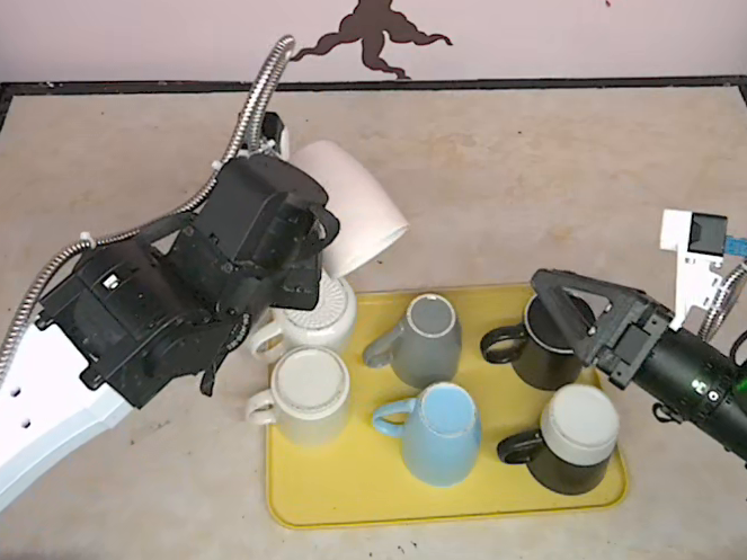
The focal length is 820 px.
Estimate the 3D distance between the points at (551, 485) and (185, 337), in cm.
56.2
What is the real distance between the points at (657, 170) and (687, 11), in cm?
25.2
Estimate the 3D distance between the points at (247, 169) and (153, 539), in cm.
53.1
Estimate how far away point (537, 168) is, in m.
1.143
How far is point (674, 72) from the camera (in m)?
1.241
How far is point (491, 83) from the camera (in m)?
1.238
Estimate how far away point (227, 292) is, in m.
0.487
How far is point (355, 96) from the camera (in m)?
1.237
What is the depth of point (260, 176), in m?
0.488
